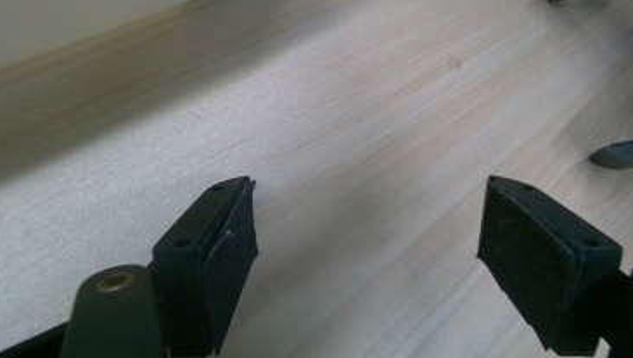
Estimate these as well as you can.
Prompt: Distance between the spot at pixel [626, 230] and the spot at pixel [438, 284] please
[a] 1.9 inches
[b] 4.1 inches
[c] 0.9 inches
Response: b

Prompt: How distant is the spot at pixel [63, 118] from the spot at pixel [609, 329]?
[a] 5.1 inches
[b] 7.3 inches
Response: a

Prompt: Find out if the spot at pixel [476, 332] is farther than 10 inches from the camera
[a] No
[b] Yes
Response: a

